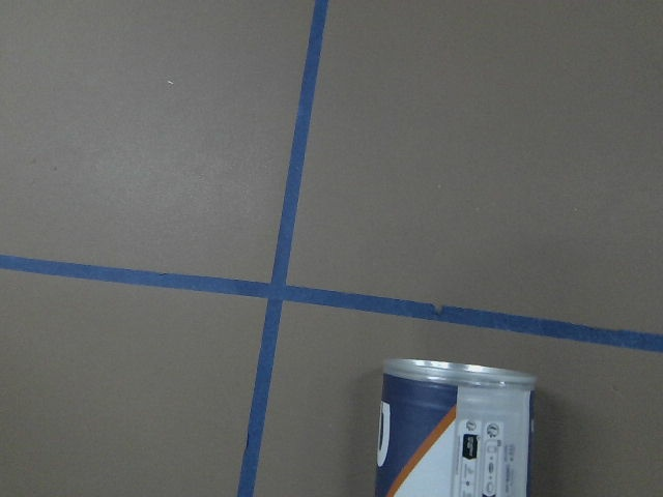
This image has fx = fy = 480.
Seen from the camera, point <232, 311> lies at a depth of 0.316 m.
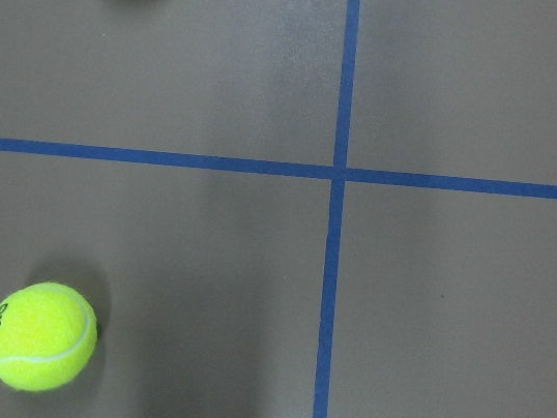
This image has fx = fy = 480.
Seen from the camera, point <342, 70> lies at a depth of 0.373 m.
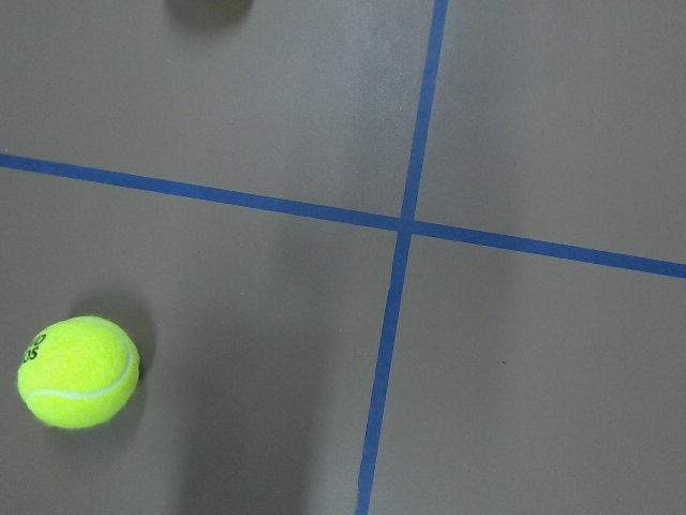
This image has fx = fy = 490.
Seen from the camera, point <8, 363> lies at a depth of 0.353 m.
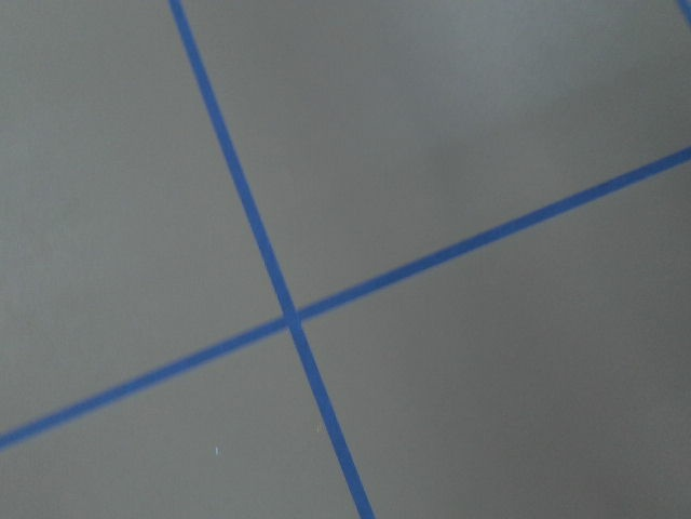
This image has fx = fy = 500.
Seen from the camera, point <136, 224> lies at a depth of 0.412 m.
